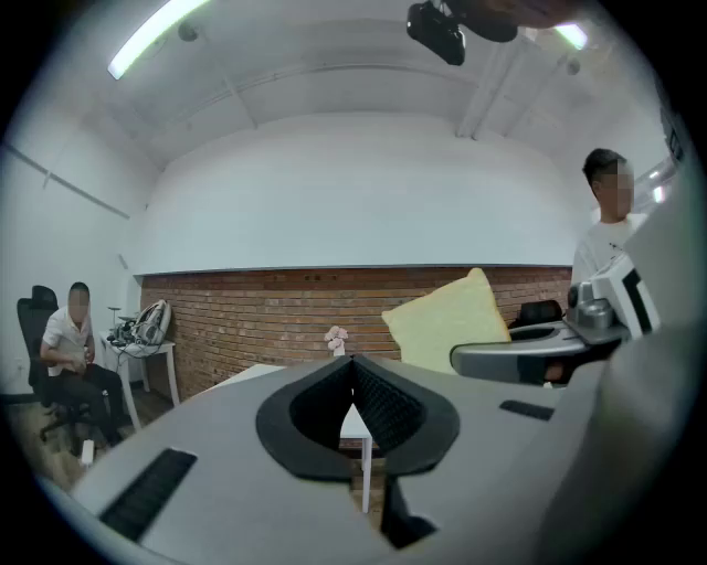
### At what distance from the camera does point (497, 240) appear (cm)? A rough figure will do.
Approx. 95cm

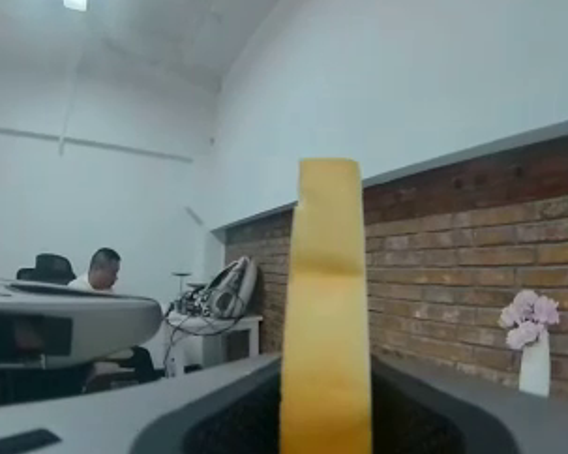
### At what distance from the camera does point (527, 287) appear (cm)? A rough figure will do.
Approx. 55cm

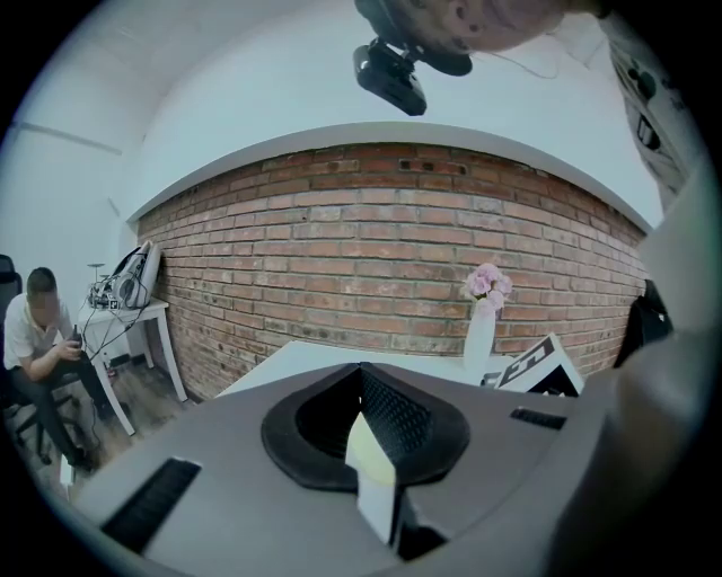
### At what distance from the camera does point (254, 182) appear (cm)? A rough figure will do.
Approx. 57cm

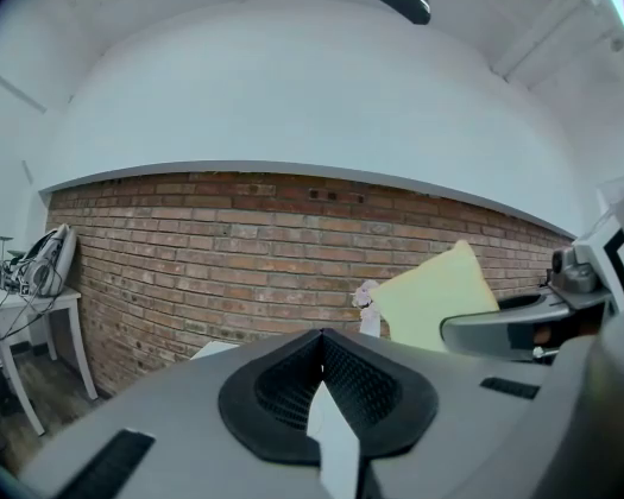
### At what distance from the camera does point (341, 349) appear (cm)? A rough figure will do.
Approx. 8cm

